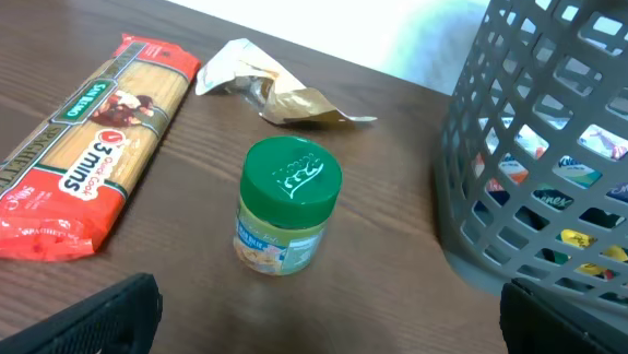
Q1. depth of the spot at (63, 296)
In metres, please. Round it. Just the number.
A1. 0.22

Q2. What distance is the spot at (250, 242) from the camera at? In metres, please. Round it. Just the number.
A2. 0.24

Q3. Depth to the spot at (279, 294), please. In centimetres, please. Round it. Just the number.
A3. 26

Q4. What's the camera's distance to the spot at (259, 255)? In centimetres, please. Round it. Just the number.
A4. 25

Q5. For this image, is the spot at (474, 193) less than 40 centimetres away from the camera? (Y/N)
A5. Y.

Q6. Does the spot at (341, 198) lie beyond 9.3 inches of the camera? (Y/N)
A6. Y.

